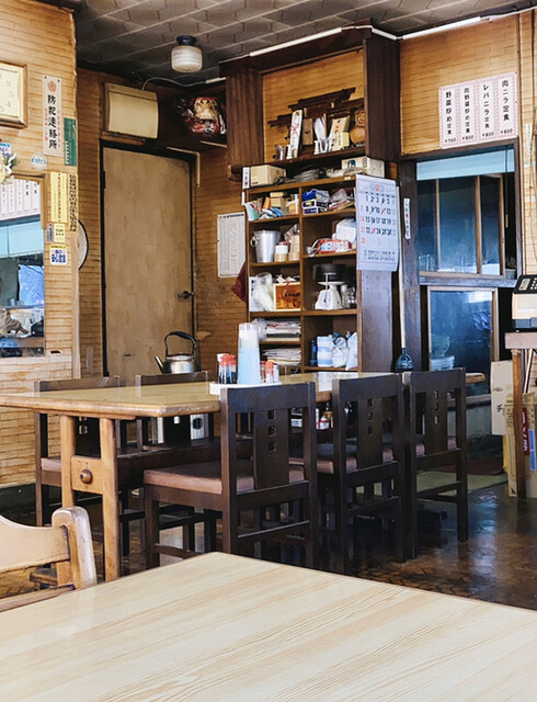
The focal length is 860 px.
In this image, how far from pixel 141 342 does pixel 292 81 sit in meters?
2.52

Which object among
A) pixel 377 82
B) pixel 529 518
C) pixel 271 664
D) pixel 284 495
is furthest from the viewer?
pixel 377 82

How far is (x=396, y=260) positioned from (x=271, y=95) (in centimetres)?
175

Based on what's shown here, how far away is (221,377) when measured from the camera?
381 centimetres

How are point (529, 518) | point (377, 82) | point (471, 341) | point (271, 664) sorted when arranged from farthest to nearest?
point (471, 341)
point (377, 82)
point (529, 518)
point (271, 664)

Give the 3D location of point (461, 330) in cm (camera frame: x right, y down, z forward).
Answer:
(164, -17, 730)

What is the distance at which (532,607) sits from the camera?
3307mm

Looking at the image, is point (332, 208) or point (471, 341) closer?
point (332, 208)

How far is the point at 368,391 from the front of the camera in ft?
12.4

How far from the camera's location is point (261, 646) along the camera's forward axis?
0.96 metres

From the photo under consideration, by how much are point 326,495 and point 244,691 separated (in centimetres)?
385

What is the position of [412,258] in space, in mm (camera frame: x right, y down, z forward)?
(1090, -700, 6523)

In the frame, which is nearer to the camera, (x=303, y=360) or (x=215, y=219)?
(x=303, y=360)

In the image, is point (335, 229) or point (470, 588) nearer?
point (470, 588)

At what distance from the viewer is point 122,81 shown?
731 cm

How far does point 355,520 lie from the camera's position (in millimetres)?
4867

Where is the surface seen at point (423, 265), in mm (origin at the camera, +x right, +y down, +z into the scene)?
(1264, -692, 7031)

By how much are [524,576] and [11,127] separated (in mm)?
4021

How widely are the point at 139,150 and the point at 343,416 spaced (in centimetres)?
454

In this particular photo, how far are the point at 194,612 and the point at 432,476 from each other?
561 centimetres

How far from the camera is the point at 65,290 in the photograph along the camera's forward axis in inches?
229

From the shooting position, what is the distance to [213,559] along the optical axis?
4.34ft

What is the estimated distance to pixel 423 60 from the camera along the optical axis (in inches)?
248
